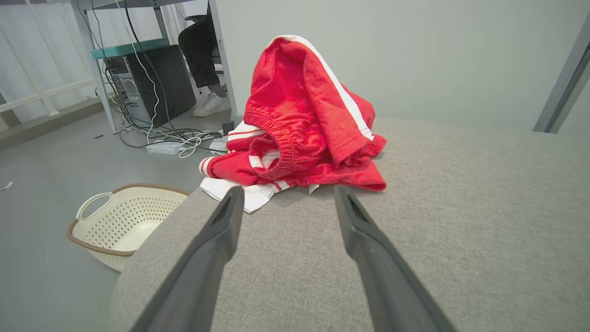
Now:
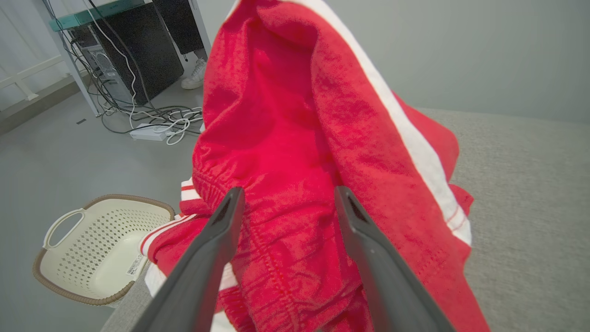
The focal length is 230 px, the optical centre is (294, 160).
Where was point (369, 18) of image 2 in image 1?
[347, 61]
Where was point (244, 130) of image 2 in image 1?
[276, 85]
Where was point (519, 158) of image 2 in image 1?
[424, 128]
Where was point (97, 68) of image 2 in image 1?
[122, 92]
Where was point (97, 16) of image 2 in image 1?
[138, 49]
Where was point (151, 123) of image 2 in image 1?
[166, 140]
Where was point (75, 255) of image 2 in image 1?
[101, 228]
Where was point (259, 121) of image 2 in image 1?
[283, 83]
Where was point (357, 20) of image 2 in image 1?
[339, 62]
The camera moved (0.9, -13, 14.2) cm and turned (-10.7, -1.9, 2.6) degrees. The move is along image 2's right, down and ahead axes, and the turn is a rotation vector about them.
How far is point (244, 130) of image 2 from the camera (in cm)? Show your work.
Match in image 1: (276, 85)
Lens distortion: small
Corrected for the turn = (276, 85) rotated by (10.7, 1.9, -2.6) degrees = (278, 35)
Parallax in y = 35 - 130 = -95 px
Pixels from centre = 35 - 160 = -125 px
Depth = (focal length · move down - pixels from centre · move ahead) / parallax = (230 · (-13) - (-125) · 14.2) / (-95) = (-2990 - (-1775)) / (-95) = -1215 / (-95) = 12.8 cm
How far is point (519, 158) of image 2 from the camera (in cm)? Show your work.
Match in image 1: (424, 128)
Lens distortion: too large to triangulate
Depth by eye ≈ 20.8 cm
